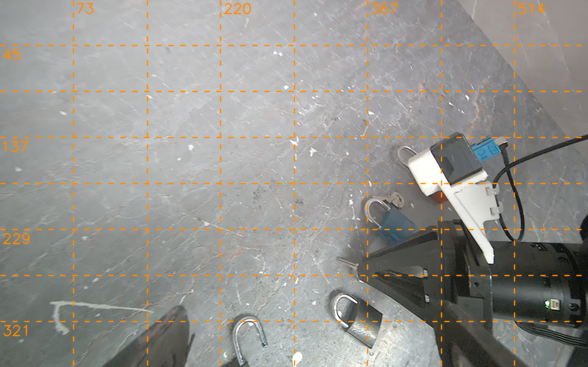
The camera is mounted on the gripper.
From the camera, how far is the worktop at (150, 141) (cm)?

26.5

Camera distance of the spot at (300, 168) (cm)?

29.3

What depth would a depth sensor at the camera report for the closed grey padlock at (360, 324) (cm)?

23.6

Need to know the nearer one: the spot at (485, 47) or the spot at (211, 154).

spot at (211, 154)

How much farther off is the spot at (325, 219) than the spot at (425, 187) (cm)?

8.7

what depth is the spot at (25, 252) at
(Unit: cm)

21.5

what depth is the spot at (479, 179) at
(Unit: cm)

17.1

